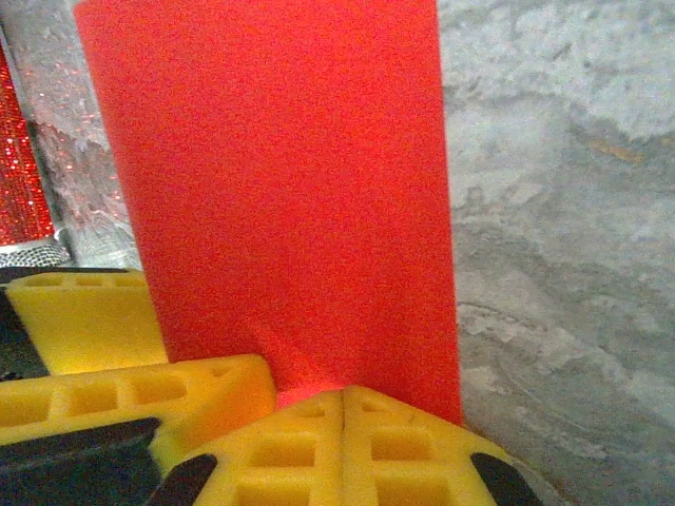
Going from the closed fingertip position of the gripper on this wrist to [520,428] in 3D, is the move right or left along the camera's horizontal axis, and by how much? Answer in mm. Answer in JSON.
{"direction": "right", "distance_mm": 30}

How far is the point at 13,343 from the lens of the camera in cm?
12.3

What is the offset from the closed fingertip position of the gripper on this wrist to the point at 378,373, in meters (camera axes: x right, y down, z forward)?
(0.007, -0.010, -0.007)

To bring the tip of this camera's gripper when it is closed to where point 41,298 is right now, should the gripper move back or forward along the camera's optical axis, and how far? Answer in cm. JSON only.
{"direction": "forward", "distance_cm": 3.0}

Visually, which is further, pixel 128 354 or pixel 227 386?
pixel 128 354

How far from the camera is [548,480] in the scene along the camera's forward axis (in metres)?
0.068

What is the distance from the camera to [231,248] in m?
0.099

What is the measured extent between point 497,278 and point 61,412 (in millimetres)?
79

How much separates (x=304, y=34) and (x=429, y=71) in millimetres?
25

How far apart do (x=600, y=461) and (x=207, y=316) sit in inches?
3.52

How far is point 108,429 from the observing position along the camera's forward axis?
2.75 inches

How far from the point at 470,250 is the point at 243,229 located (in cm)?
5.2

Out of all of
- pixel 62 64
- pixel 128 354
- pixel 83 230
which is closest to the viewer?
pixel 128 354

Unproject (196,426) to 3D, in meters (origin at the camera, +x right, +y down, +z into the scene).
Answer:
(-0.027, 0.033, 0.077)

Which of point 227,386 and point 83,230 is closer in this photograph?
point 227,386

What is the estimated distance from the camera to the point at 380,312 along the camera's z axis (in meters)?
0.081

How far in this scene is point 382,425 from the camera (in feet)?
0.238

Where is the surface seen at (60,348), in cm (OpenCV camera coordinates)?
(-8.8, 3.0, 12.9)

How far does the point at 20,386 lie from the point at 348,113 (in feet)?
0.263

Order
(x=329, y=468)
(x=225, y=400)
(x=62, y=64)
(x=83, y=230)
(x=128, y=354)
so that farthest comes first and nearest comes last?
(x=83, y=230) → (x=62, y=64) → (x=128, y=354) → (x=225, y=400) → (x=329, y=468)

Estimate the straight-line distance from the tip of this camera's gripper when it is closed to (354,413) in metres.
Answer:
0.017

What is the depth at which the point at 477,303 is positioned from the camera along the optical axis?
6.9 centimetres

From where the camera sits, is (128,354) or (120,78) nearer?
(120,78)

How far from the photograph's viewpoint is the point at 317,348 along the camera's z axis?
0.095m

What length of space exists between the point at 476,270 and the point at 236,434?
0.161 feet

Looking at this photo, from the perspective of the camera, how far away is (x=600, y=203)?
0.052 m

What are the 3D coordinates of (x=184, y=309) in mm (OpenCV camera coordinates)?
(-42, 15, 111)
